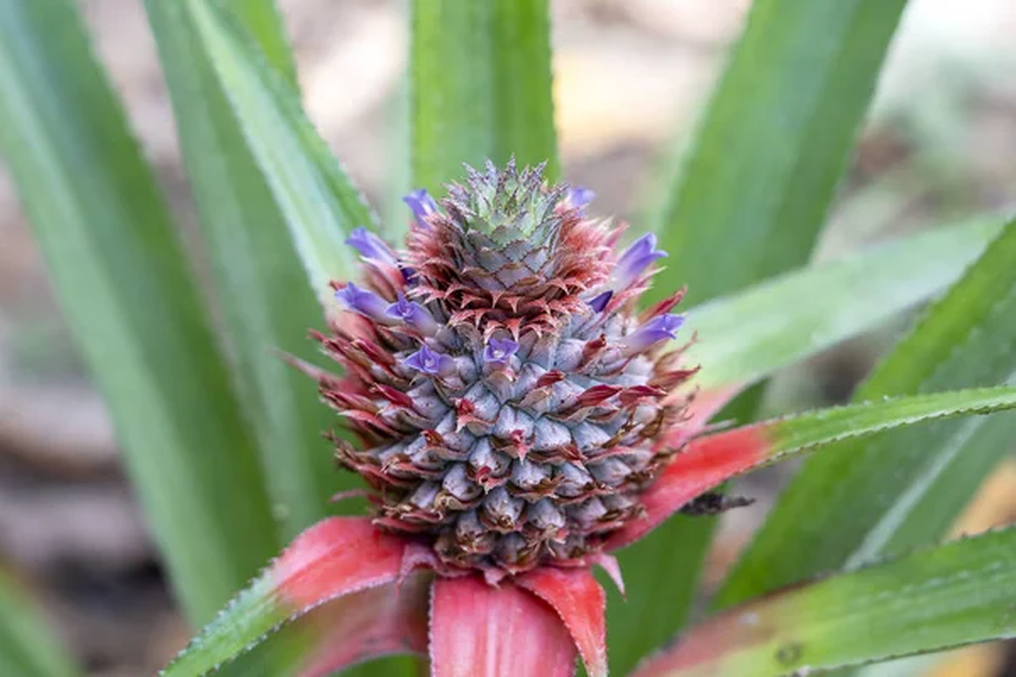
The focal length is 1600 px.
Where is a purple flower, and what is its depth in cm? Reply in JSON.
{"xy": [652, 334], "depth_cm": 40.3}
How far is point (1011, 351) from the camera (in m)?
0.432
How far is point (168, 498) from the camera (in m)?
0.535
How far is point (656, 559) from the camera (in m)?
0.519
